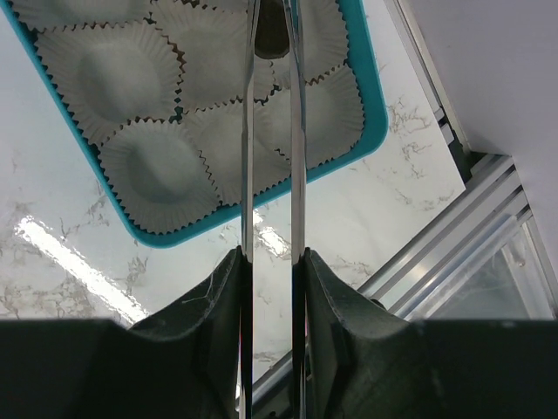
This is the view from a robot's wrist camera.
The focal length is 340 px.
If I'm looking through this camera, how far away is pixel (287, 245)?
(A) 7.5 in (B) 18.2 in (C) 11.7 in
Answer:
(C) 11.7 in
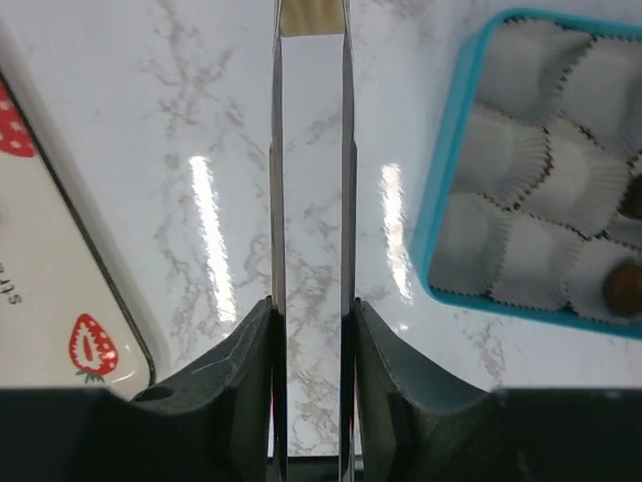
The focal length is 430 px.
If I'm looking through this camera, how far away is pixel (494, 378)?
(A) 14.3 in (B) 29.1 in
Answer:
(A) 14.3 in
